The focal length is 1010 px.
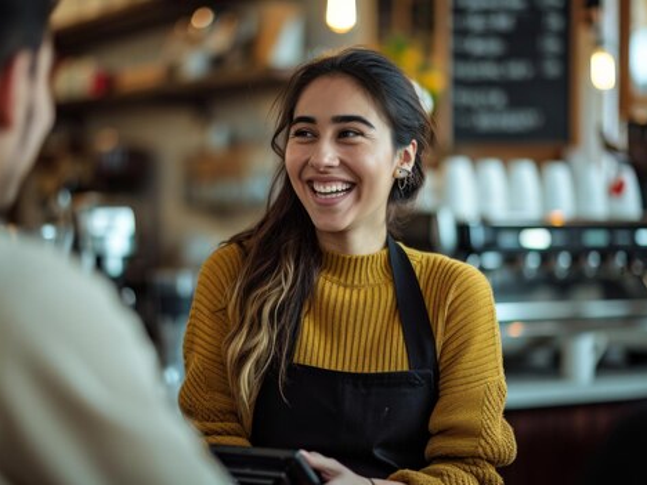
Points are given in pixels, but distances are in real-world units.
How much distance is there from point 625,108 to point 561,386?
1487 millimetres

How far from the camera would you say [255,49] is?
211 inches

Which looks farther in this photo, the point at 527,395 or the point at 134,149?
the point at 134,149

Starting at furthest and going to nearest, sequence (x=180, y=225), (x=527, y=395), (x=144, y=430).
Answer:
(x=180, y=225) > (x=527, y=395) > (x=144, y=430)

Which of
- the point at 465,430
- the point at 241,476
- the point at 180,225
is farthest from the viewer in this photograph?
the point at 180,225

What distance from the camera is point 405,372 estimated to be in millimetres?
1637

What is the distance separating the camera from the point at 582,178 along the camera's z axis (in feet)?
12.1

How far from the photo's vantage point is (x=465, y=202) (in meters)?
3.40

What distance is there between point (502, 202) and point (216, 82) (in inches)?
101

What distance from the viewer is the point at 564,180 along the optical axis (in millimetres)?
3616

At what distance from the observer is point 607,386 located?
307 centimetres

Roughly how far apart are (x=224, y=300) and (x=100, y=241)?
3061mm

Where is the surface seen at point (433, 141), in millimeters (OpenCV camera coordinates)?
(211, -194, 1950)

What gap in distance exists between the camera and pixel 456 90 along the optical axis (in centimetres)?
494

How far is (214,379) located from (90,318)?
36.6 inches

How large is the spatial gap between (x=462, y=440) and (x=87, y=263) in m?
2.22

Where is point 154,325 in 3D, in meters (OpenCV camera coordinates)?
(-0.65, 0.32, 3.88)

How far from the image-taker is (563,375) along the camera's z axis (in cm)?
313

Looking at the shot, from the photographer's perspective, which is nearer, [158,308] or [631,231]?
[631,231]

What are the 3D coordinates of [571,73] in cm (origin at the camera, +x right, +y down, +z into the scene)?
(121, -83, 499)

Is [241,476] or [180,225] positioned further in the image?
[180,225]

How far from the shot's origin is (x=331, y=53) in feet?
5.86

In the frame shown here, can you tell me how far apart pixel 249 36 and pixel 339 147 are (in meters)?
3.91
